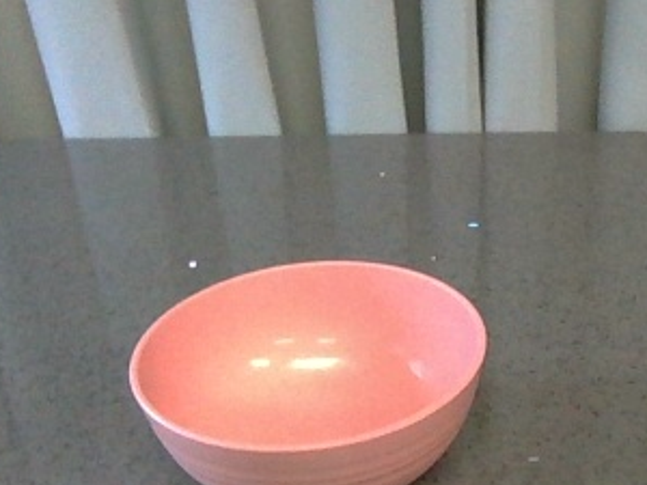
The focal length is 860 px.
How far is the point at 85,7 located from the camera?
0.707 m

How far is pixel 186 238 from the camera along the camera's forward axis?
1.852ft

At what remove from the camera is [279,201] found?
0.608 meters

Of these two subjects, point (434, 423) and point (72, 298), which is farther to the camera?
point (72, 298)

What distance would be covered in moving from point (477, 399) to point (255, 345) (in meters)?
0.103

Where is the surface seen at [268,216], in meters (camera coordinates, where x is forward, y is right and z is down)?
(0.587, -0.035, -0.016)

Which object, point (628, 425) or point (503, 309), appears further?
point (503, 309)

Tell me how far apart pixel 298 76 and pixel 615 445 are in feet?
1.540

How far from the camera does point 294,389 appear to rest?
0.389 meters

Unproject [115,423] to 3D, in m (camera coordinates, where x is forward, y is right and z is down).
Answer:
(0.388, -0.090, 0.080)

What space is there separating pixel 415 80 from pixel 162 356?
1.407 ft

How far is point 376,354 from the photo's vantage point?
39.1 cm

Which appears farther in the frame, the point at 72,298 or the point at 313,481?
the point at 72,298

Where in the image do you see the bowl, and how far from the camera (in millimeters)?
[309, 386], 390 millimeters

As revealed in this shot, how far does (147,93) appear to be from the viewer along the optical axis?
0.747 m

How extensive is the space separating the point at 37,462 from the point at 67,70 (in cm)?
44.0

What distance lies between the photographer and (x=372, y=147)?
0.687 meters

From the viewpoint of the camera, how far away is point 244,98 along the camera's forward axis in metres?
0.726
